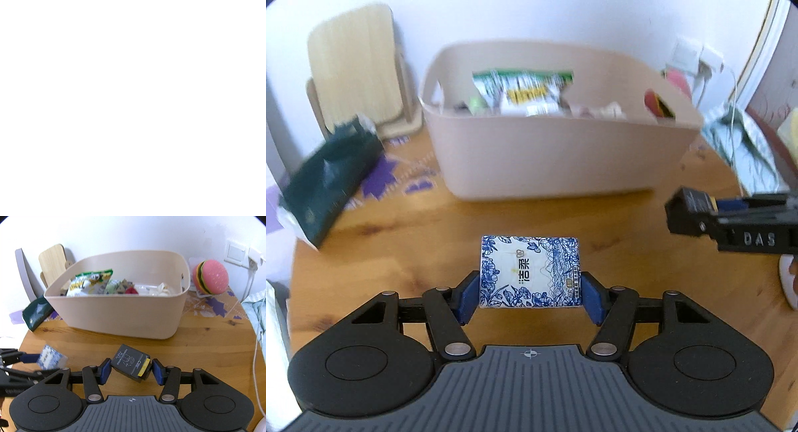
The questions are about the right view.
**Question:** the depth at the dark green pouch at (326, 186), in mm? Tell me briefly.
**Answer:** The distance between the lens and the dark green pouch at (326, 186) is 198 millimeters.

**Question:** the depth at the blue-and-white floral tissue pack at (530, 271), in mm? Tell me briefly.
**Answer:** The distance between the lens and the blue-and-white floral tissue pack at (530, 271) is 135 millimeters.

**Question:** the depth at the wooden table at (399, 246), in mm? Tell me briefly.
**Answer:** The distance between the lens and the wooden table at (399, 246) is 215 millimeters.

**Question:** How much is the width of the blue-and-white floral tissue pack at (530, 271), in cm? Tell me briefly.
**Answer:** The blue-and-white floral tissue pack at (530, 271) is approximately 4.0 centimeters in width.

